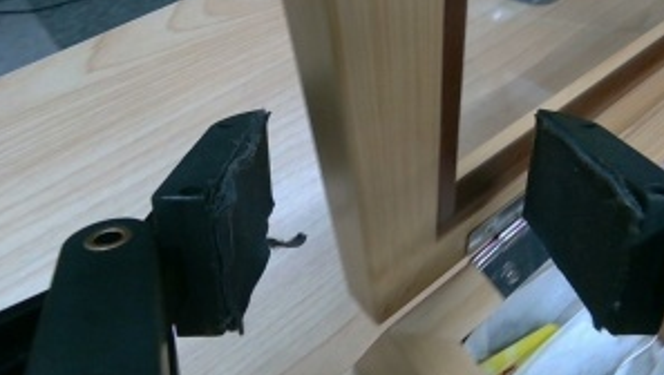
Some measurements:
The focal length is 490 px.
So how far away from us is pixel (159, 70) in this picture? Report lengths in inches. 8.9
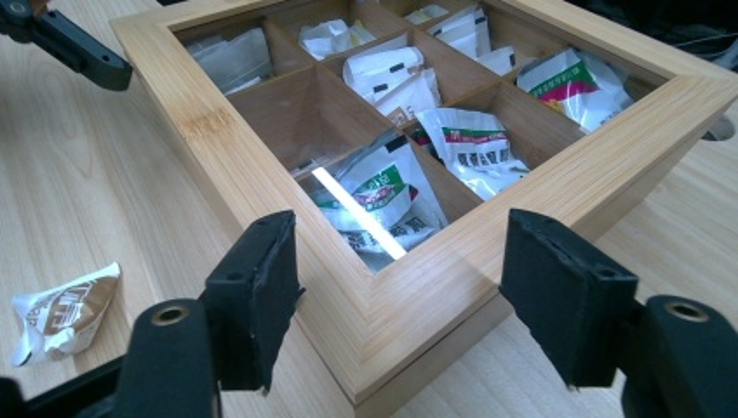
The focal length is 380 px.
So how far away from us is pixel (606, 61) in this picture? Report lengths in inches. 8.3
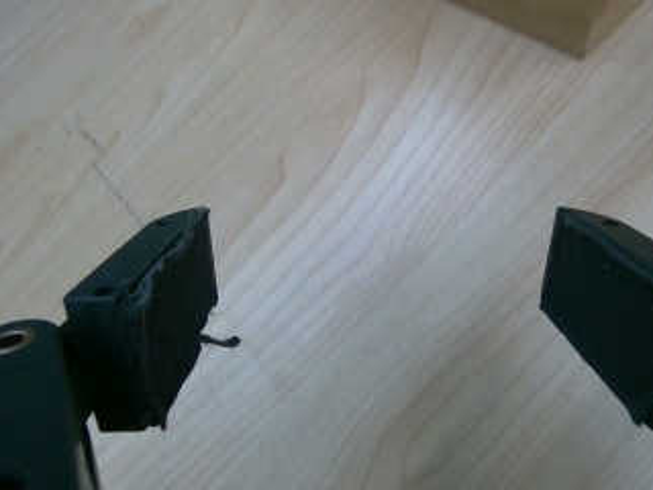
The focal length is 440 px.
So how far away from us is pixel (388, 258) in this picture? Report lengths in inches. 6.5
